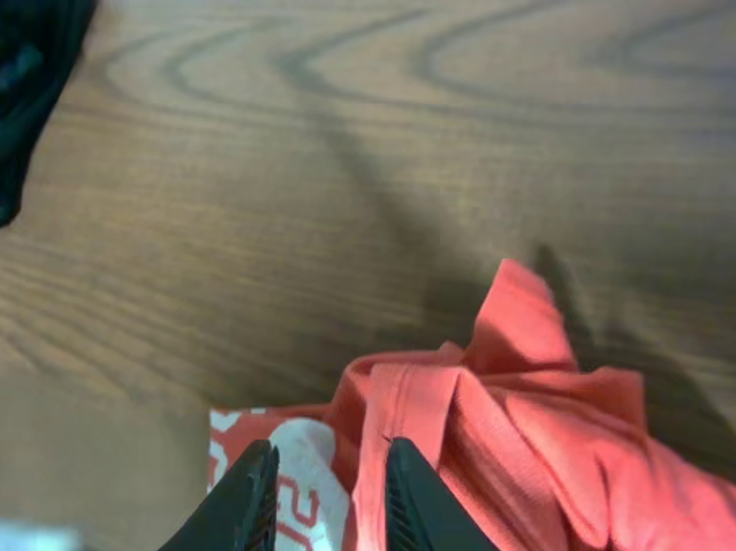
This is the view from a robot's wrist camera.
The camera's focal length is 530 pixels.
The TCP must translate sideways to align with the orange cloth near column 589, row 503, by 86 millimetres right.
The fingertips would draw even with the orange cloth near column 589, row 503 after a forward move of 58 millimetres.
